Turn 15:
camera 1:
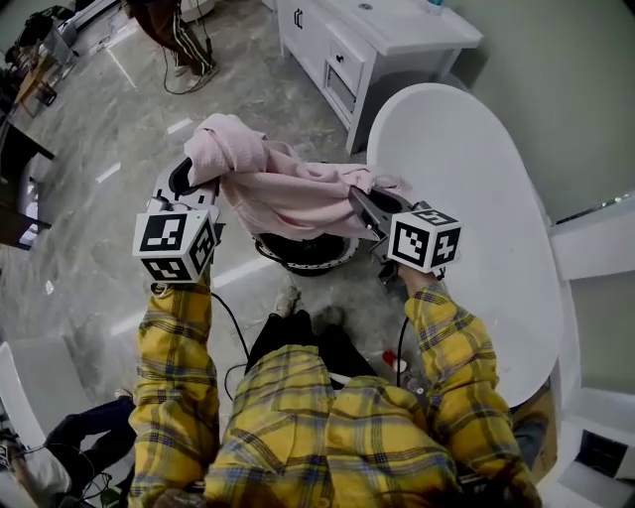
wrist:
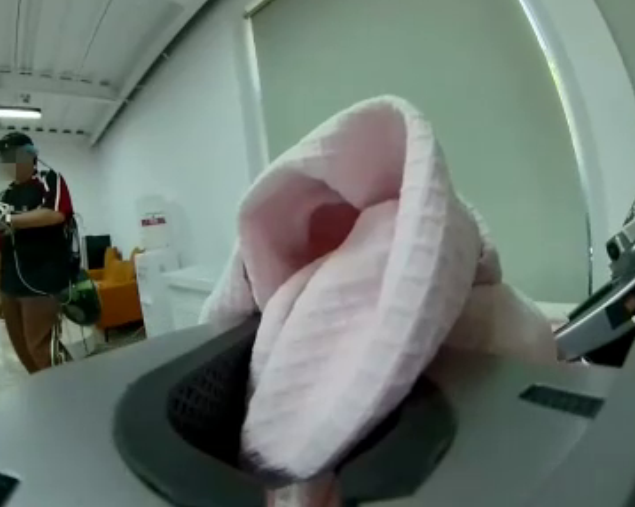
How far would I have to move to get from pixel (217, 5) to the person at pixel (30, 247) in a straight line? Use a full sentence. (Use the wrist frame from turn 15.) As the crow flies, pixel (217, 5) to the person at pixel (30, 247) is 2.04 meters.
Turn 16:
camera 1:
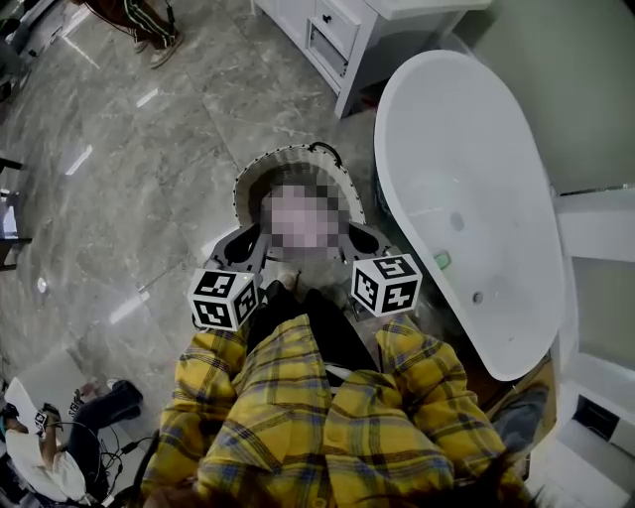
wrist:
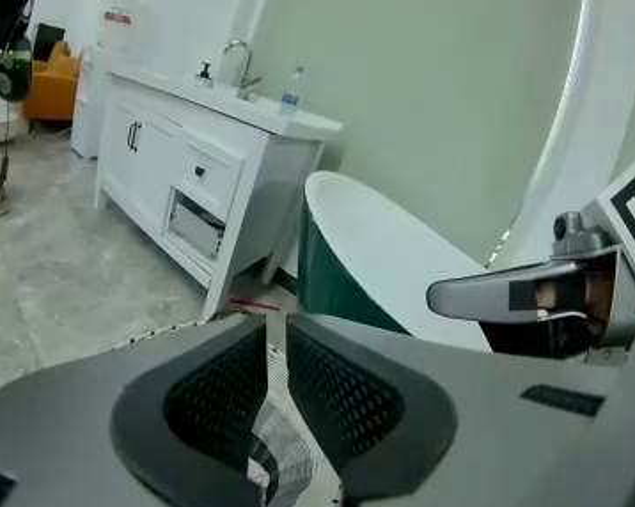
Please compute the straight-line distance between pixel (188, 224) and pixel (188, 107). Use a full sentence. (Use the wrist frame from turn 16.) Measured in 3D, the distance from pixel (188, 224) to pixel (188, 107) is 0.41 meters.
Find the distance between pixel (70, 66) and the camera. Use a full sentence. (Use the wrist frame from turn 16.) Pixel (70, 66) lies at roughly 1.51 meters from the camera.
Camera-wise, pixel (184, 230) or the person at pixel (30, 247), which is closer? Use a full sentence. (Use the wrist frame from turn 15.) Looking at pixel (184, 230) and the person at pixel (30, 247), what sits nearer the lens is the person at pixel (30, 247).
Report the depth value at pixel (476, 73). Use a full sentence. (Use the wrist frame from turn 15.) The depth of pixel (476, 73) is 0.89 meters.
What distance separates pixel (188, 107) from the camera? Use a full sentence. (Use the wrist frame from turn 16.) Pixel (188, 107) has a depth from the camera of 0.69 meters.
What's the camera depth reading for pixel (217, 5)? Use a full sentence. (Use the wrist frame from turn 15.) The camera sees pixel (217, 5) at a depth of 1.34 meters.
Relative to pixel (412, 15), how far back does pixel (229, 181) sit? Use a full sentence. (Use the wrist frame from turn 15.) Depth-wise, pixel (229, 181) exceeds pixel (412, 15) by 0.66 meters.
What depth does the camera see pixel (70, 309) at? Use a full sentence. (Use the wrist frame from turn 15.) The distance from the camera to pixel (70, 309) is 1.19 meters.
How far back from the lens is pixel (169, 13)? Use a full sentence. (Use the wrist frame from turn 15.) In camera coordinates, pixel (169, 13) has a depth of 1.41 meters.
